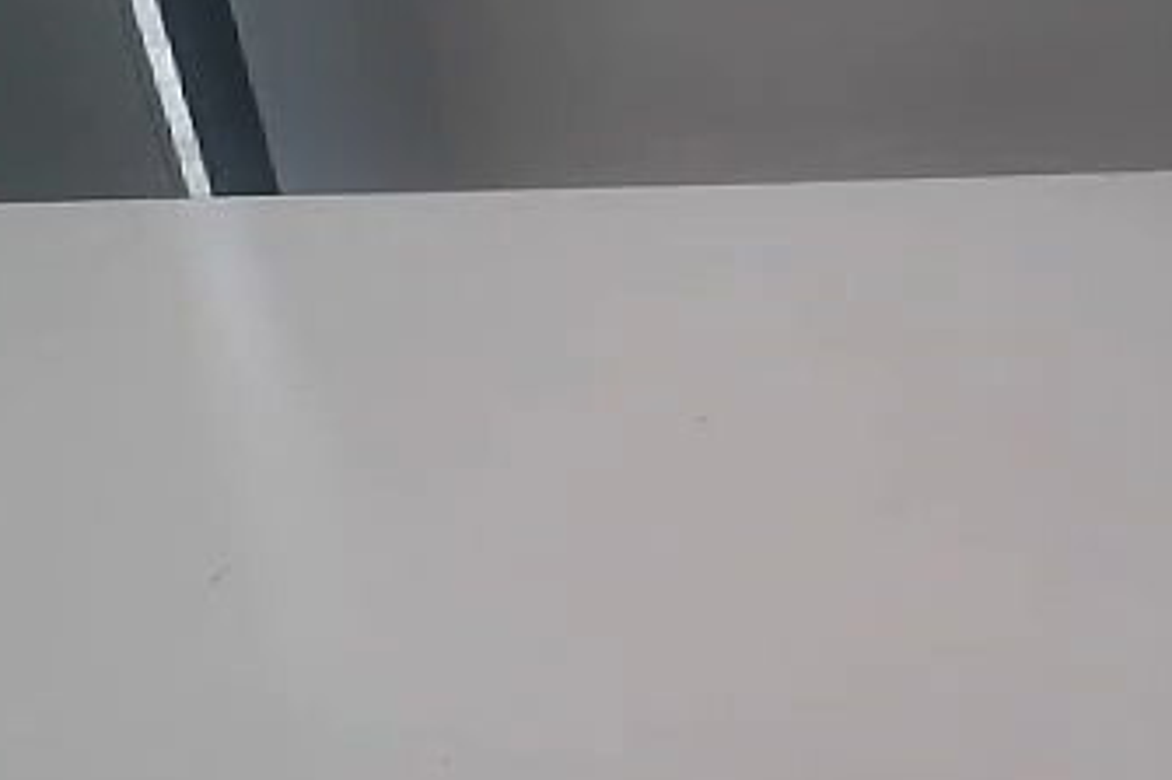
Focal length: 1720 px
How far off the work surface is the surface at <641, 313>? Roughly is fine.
0 centimetres.
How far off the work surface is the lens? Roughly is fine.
26 centimetres.
